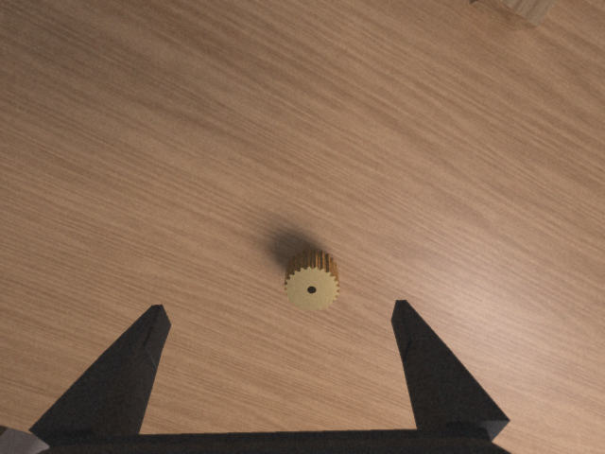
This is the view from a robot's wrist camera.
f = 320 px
Prompt: Can you tell me whether the surface at x=521, y=209 or the surface at x=491, y=369 is closer to the camera?
Response: surface at x=521, y=209

Prompt: Checking: how far is the surface at x=397, y=125 from my camera right now? I need it in m. Round it. Just the number.
Response: 0.17

Prompt: What distance separates the gear at pixel x=312, y=280 from the camera? I need it in m. Round it. Just the number.
Response: 0.19

Prompt: Give the depth of the surface at x=430, y=200 relative to the camera. I need it in m. Round it. Just the number.
Response: 0.19

